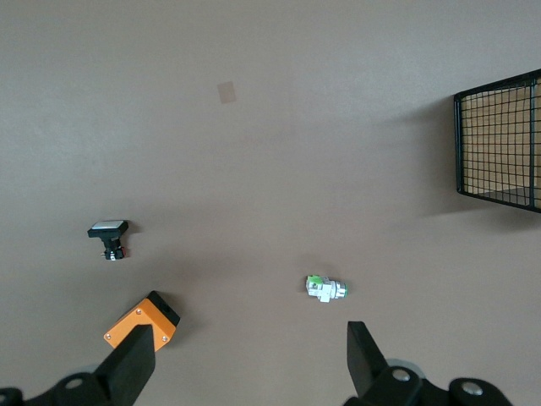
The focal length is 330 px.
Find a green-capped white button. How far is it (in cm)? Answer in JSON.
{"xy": [325, 288], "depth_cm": 51.6}
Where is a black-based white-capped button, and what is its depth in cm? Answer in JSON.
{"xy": [108, 233], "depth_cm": 49.2}
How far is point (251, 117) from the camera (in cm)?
49.7
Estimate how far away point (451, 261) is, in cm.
54.6
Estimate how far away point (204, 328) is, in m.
0.56
